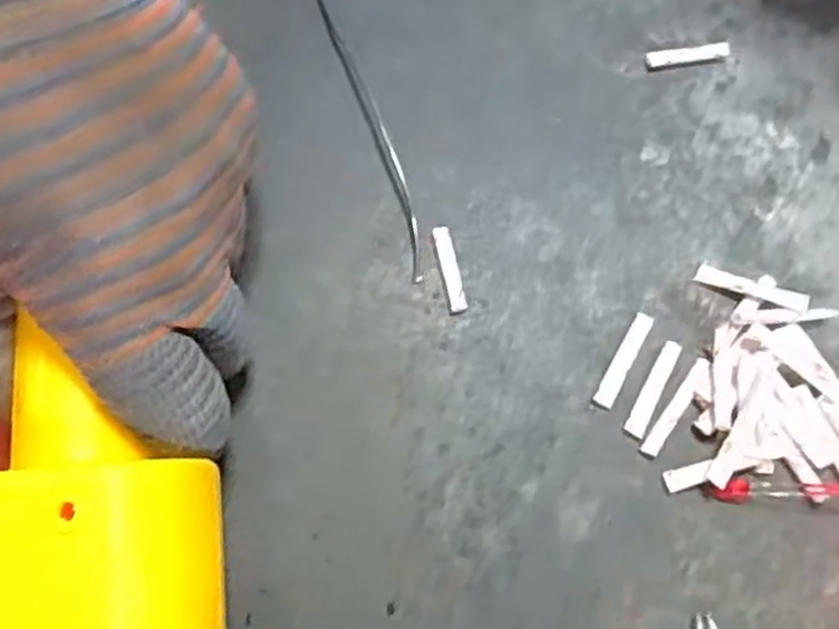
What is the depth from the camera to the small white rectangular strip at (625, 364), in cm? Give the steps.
Opposite edges: (646, 314), (600, 406)
Physical size parallel to the image plane: about 2.9 cm
Size in pixels = sqrt((646 - 600)^2 + (406 - 314)^2) = 103 px
Focal length: about 830 px
Depth = focal length * physical size / size in pixels = 830 * 2.9 / 103 = 23.4 cm
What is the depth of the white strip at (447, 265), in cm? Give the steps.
Opposite edges: (439, 226), (460, 313)
Physical size parallel to the image plane: about 2.6 cm
Size in pixels = sqrt((460 - 439)^2 + (313 - 226)^2) = 89 px
Depth = focal length * physical size / size in pixels = 830 * 2.6 / 89 = 24.2 cm
